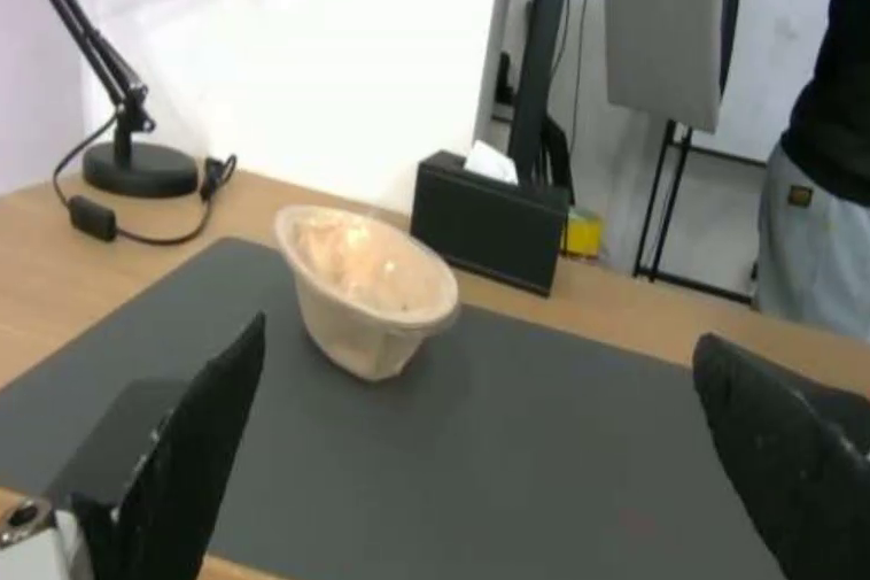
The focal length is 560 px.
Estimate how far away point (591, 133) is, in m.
3.15
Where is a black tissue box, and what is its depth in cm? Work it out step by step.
Location: (498, 229)
Edges: (415, 198), (560, 244)
Span in the image = √((560 − 415)² + (244 − 198)²) = 152 px
Physical span ≈ 19.5 cm
Depth = focal length × physical span / span in the image = 560 × 19.5 / 152 = 71.8 cm
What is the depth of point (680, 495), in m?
0.44
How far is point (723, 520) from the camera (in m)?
0.43
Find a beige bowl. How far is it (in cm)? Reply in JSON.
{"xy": [402, 286], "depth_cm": 53.7}
